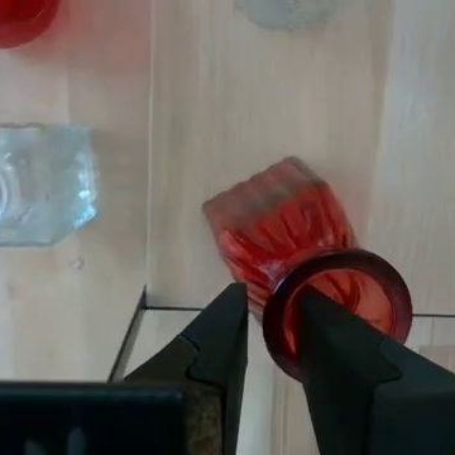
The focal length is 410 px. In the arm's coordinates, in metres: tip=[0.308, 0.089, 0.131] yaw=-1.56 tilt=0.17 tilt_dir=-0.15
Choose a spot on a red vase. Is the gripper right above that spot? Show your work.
Red vase: at (276, 216)
Spot straight below the gripper: (275, 302)
Error right in the picture ≈ 0.003 m
Error up in the picture ≈ 0.018 m
Picture right, in the arm's axes = (cos(yaw), sin(yaw)) = (cos(-1.56), sin(-1.56)) = (0.011, -1.000)
Picture up, in the arm's axes = (-sin(yaw), cos(yaw)) = (1.000, 0.011)
Move = error right × picture right + error up × picture up = 0.003 × (0.011, -1.000) + 0.018 × (1.000, 0.011) = (0.018, -0.003) m
Goal = tip + move = (0.308, 0.089) + (0.018, -0.003) = (0.326, 0.086) m
Length of the move = √(0.018² + (-0.003)²) = 0.018 m
Lined up (within 0.02 m)? 0.018 < 0.02, so yes
